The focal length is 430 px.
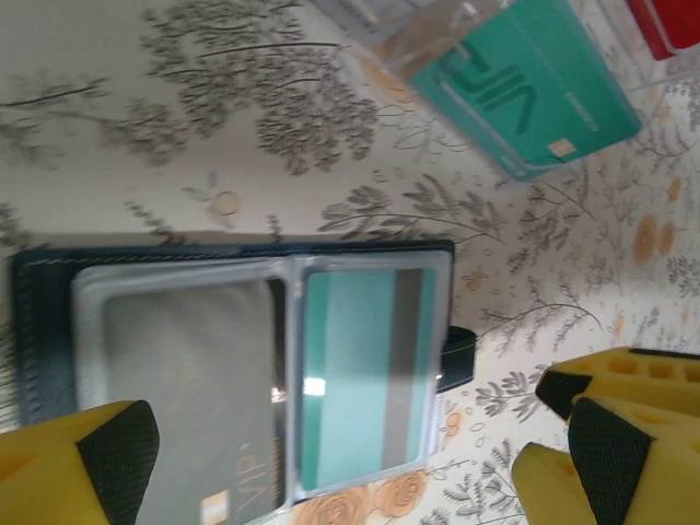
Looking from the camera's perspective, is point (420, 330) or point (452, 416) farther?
point (452, 416)

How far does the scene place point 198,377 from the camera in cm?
12.9

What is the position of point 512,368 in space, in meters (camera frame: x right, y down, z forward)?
(0.090, 0.060, 0.242)

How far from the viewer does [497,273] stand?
0.220 m

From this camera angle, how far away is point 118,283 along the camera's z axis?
112mm

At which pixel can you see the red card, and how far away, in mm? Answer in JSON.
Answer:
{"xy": [666, 22], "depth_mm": 163}

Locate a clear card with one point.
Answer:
(416,33)

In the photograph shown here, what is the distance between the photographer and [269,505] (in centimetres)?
15.0

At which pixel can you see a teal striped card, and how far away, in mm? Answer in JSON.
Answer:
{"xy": [356, 372], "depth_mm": 162}

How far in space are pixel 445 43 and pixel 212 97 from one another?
0.078 meters

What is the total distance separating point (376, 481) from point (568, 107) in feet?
0.584

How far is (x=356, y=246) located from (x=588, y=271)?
0.618ft

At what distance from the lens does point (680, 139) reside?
0.323 metres

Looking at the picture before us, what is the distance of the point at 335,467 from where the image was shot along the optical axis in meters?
0.164

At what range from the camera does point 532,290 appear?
0.241 m

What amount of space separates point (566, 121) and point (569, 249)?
11.2cm

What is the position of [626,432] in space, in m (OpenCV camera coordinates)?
(0.048, 0.030, 0.075)

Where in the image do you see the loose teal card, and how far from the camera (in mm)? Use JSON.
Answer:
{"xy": [525, 98], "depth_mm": 157}

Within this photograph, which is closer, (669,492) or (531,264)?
(669,492)

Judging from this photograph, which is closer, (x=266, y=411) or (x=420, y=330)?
(x=266, y=411)

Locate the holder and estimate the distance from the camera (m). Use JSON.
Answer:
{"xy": [38, 328], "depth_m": 0.108}

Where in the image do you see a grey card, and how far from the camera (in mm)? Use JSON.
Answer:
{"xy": [181, 372], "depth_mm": 125}

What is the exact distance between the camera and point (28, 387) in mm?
111
